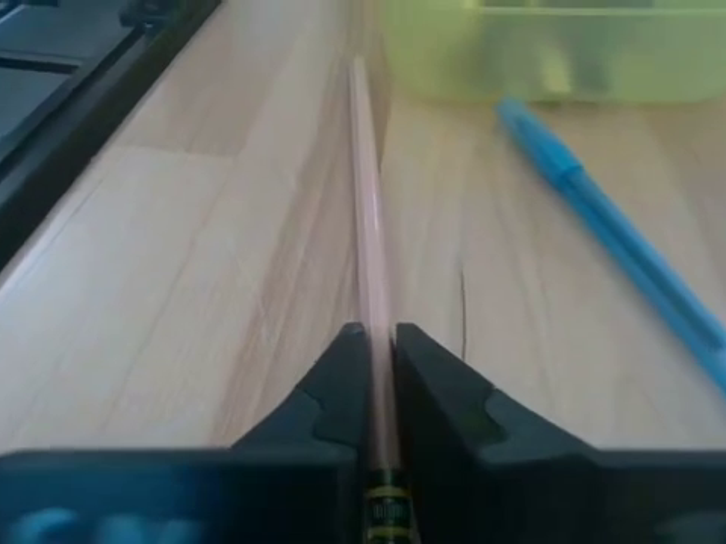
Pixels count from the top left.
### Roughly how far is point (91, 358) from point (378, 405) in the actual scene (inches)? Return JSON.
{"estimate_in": 2.1}

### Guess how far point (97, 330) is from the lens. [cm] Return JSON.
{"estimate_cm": 9.0}

